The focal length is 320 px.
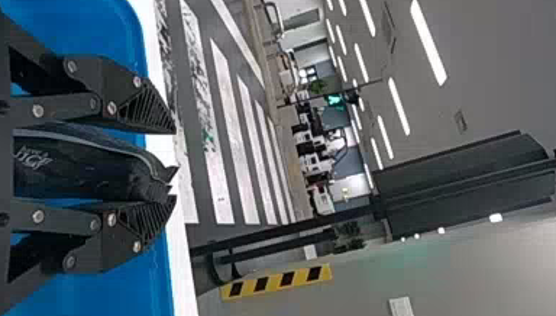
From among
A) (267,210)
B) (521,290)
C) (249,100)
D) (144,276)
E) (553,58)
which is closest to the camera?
(144,276)

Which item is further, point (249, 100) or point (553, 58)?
point (249, 100)

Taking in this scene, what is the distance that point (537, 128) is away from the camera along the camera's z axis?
2.682 meters

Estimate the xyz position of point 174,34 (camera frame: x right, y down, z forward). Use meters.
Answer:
(-0.886, -1.061, 2.687)

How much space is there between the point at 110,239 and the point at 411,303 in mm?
2200

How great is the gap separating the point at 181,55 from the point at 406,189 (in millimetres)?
2153

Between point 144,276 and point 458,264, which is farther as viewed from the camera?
point 458,264

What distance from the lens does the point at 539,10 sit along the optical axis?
2354mm

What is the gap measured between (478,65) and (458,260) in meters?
2.300

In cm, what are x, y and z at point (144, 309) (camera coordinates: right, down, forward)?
(-9.9, 11.2, 22.8)

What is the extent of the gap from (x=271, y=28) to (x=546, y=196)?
7.439 meters

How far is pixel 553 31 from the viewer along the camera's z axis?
2273 mm

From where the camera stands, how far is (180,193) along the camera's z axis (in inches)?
79.95

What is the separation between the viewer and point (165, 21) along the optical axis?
2.578 m

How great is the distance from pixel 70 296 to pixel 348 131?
8531 millimetres

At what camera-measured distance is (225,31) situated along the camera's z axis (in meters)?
4.633

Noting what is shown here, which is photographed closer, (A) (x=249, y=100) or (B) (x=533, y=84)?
(B) (x=533, y=84)

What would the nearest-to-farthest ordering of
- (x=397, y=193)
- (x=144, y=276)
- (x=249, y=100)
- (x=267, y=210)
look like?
(x=144, y=276) → (x=397, y=193) → (x=267, y=210) → (x=249, y=100)

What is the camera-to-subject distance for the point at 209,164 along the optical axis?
2.658m

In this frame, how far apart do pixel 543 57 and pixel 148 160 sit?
3.191m

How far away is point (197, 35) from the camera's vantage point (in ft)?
10.731

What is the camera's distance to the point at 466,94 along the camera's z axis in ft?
12.028

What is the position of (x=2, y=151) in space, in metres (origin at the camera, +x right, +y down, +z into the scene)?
(-0.079, -0.002, 0.089)
